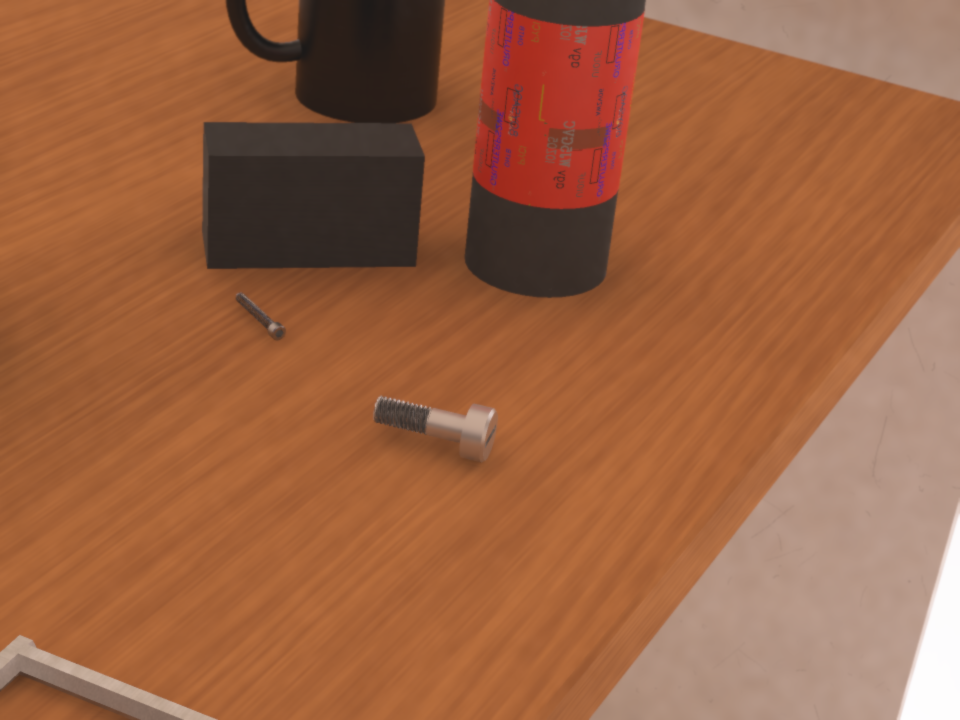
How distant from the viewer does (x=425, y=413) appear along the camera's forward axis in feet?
1.932

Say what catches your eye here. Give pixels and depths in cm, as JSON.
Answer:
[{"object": "bolt", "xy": [443, 424], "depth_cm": 58.5}]

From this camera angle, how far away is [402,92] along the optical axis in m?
0.832

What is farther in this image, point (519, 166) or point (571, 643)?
point (519, 166)

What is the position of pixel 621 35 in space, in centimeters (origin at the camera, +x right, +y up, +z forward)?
(5.3, 12.2, 64.9)

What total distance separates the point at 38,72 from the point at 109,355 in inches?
10.95

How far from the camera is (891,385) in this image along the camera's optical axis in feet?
3.546

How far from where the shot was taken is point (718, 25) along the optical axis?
104.0 centimetres

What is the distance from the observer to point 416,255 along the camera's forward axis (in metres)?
0.707

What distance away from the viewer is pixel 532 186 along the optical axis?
26.49 inches

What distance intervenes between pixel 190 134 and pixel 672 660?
0.625 meters

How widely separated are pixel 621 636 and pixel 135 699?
15.0 centimetres

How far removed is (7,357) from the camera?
24.41 inches

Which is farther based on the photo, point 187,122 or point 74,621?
point 187,122

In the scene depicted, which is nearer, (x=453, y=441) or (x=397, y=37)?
(x=453, y=441)

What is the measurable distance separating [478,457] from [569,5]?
17.5 centimetres

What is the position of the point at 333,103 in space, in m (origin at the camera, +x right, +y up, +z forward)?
(-0.071, 0.124, 0.832)

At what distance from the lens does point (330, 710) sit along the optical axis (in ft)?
1.563
